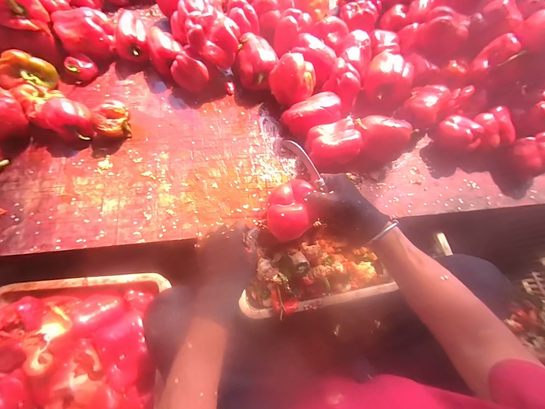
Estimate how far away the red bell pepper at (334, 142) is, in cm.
49.1
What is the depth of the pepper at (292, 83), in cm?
50.9
